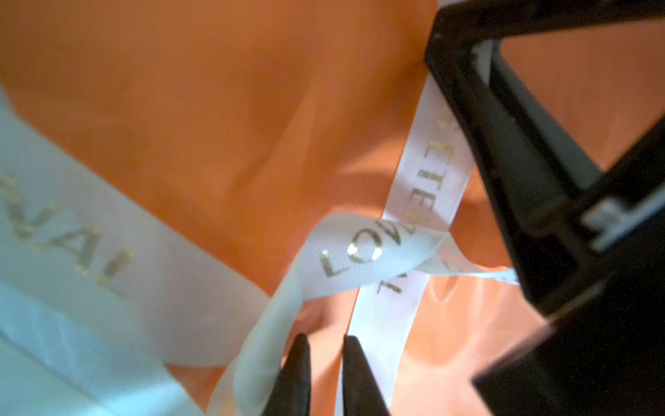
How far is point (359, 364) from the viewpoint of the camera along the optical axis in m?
0.078

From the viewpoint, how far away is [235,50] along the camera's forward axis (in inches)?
3.20

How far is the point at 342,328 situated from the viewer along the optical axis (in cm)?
12.6

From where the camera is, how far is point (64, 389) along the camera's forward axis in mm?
82

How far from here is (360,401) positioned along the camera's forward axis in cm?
6.5

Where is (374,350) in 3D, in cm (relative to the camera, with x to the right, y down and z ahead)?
(2.1, 6.6, 12.9)

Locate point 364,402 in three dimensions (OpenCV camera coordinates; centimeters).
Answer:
(0.8, 4.5, 6.5)

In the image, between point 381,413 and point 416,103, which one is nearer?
point 381,413

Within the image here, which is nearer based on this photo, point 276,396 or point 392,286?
point 276,396

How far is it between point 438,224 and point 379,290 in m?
0.039

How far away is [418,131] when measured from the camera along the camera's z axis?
0.382 ft

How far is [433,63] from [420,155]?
3.6 cm

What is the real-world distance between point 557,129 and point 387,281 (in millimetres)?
84

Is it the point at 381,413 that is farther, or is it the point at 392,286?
the point at 392,286

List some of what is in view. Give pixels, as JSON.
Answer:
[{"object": "ribbon", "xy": [362, 249]}]

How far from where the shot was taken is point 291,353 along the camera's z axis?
0.082 meters

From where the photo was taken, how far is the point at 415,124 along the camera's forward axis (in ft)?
0.382

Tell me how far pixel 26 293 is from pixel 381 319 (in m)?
0.127
